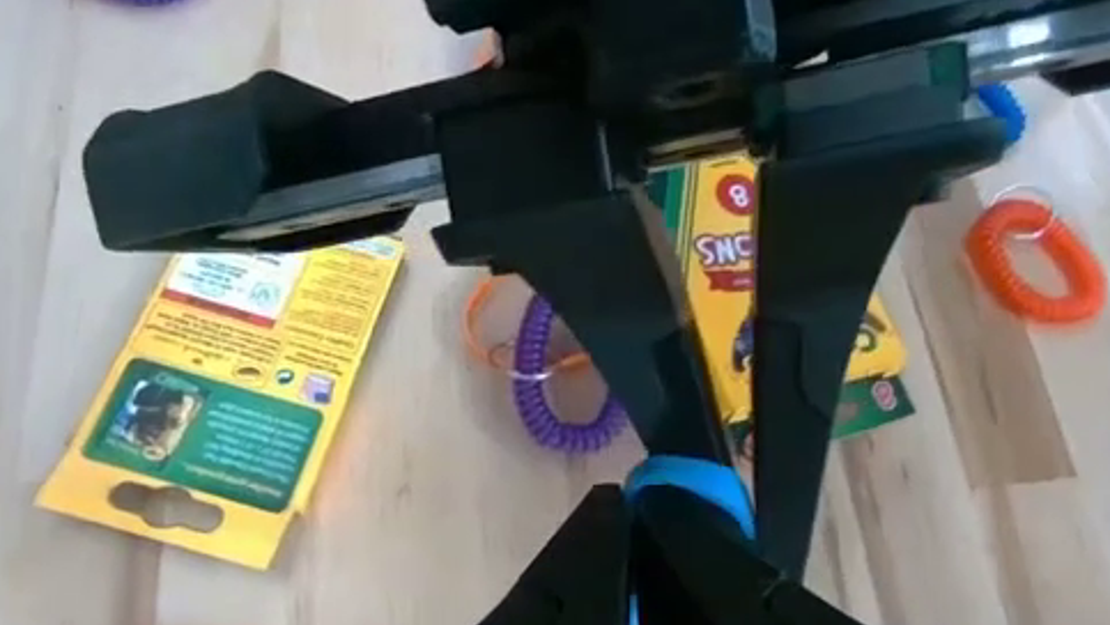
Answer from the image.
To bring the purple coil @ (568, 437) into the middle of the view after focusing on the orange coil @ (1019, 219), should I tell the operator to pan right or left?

left

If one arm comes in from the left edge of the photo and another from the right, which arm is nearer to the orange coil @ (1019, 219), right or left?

right

